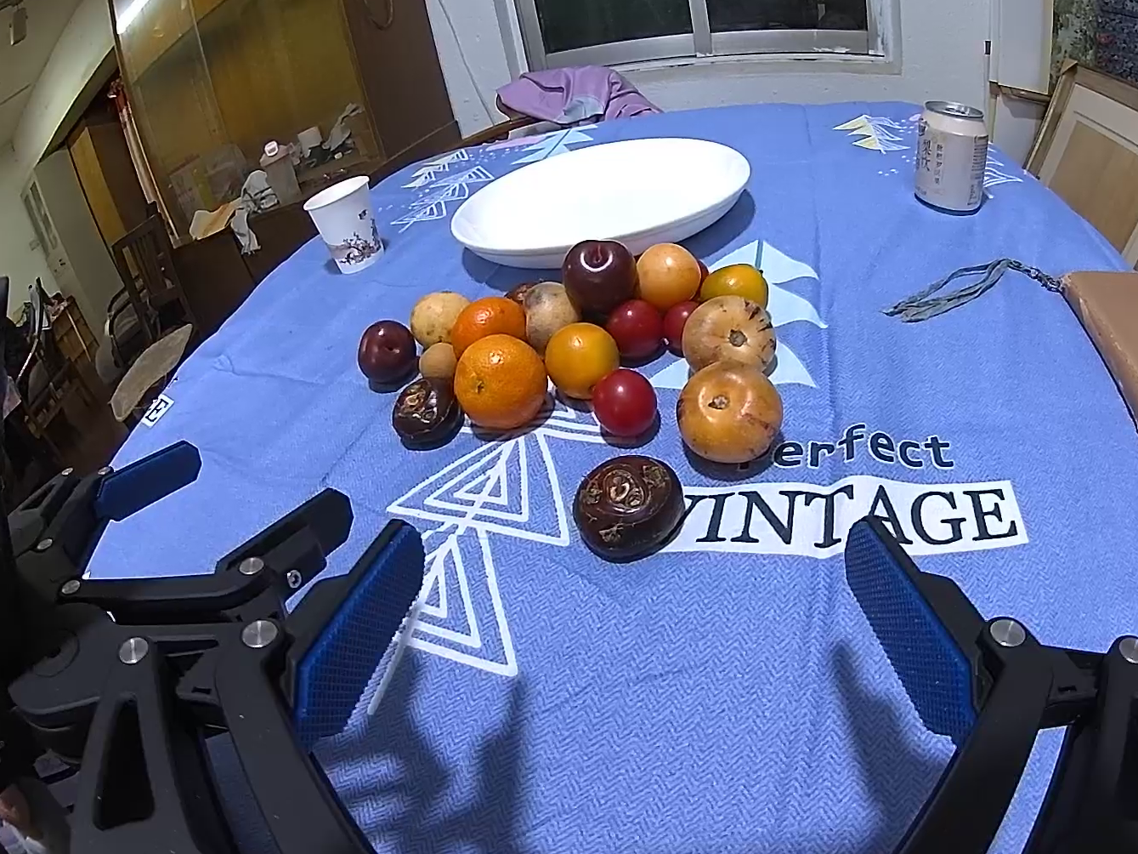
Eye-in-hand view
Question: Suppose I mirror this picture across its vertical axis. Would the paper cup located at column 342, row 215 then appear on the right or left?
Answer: Right

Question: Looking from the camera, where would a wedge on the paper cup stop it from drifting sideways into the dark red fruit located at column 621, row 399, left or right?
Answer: Right

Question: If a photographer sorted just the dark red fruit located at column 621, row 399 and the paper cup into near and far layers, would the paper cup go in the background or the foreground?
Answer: The background

